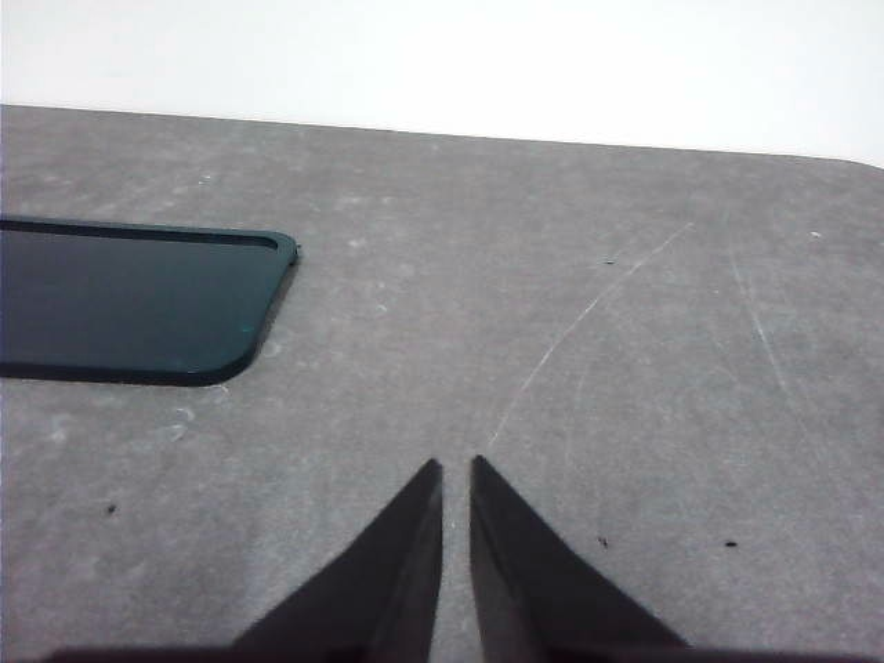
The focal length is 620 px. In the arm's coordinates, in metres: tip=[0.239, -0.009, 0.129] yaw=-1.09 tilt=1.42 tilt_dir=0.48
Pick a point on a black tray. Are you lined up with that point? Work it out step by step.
Black tray: pixel (133, 297)
Where the gripper would land, going straight down: below the image
Offset right in the image ~ -0.186 m
Offset up in the image ~ 0.234 m
Image right, in the arm's axes = (cos(yaw), sin(yaw)) = (cos(-1.09), sin(-1.09)) = (0.462, -0.887)
Image up, in the arm's axes = (-sin(yaw), cos(yaw)) = (0.887, 0.462)
Move = offset right * image right + offset up * image up = -0.186 * (0.462, -0.887) + 0.234 * (0.887, 0.462) = (0.122, 0.273) m
Target = tip + move = (0.239, -0.009) + (0.122, 0.273) = (0.361, 0.264) m
Length of the move = sqrt(0.122**2 + 0.273**2) = 0.299 m
Lined up (within 0.02 m)? 0.299 >= 0.02, so no
